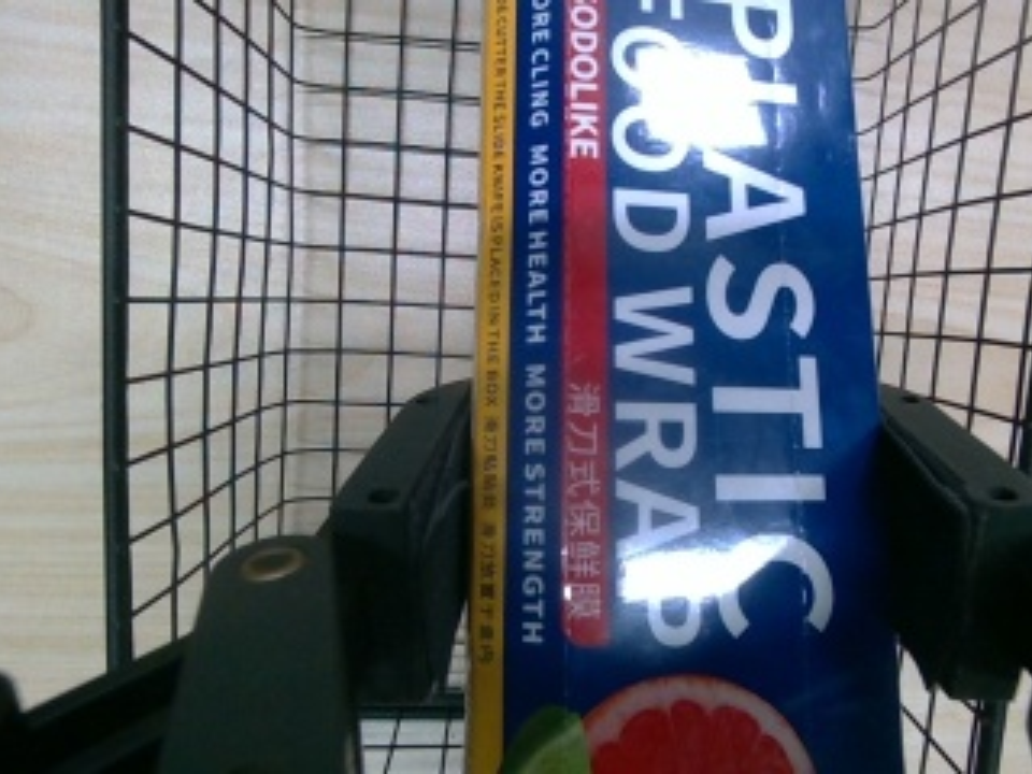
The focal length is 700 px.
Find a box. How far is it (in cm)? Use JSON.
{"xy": [682, 636], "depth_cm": 7.1}
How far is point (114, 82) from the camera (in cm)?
10.5
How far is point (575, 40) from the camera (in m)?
0.080
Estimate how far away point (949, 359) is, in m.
0.195
